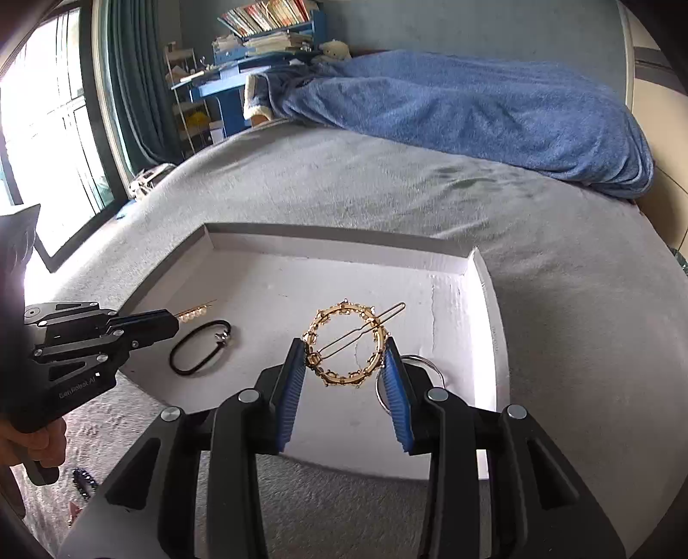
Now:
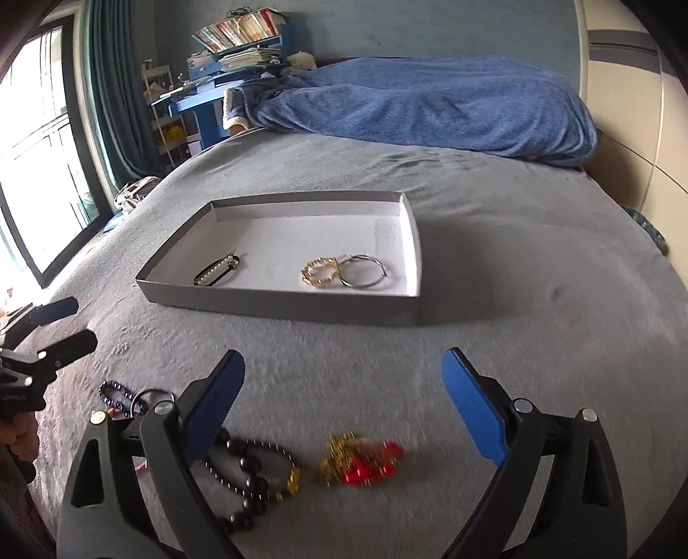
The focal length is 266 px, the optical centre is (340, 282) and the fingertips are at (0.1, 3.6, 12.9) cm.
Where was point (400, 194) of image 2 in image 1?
[471, 248]
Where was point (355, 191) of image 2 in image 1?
[405, 233]
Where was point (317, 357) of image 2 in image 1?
[336, 527]
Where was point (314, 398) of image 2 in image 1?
out of view
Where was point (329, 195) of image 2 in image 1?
[367, 236]
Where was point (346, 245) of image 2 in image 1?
[389, 324]
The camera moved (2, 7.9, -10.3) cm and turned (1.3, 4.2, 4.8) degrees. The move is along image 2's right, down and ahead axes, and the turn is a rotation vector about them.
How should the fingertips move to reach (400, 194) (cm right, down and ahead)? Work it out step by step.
Match in image 1: (471, 248)
Lens distortion: small
With the camera's turn undone = (471, 248) rotated by (-1.3, -4.2, -4.8) degrees = (444, 245)
Shift in y = 245 − 194 = 51 px
Pixels from centre = 245 − 282 = -37 px
Depth = (focal length × move down − pixels from centre × move ahead) / shift = (266 × 7.9 − (-37) × (-10.3)) / 51 = (2101.4 − 381.1) / 51 = 1720.3 / 51 = 33.7 cm
Right of the camera ≈ 8.1 cm
Down from the camera ≈ -11.8 cm
From the fingertips = (right, down, depth) − fingertips = (8.1, -11.8, 33.7) − (0.1, 3.6, 12.9) = (8.0, -15.4, 20.8) cm
Is that point where the fingertips would close? no
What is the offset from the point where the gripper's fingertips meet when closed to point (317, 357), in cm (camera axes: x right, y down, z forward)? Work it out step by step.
Match in image 1: (336, 527)
Lens distortion: too large to triangulate
Depth by eye ≈ 19.9 cm
Right of the camera ≈ -1.8 cm
Down from the camera ≈ 5.9 cm
From the fingertips = (right, down, depth) − fingertips = (-1.8, 5.9, 19.9) − (0.1, 3.6, 12.9) = (-1.9, 2.3, 7.0) cm
Is that point where the fingertips would close? no
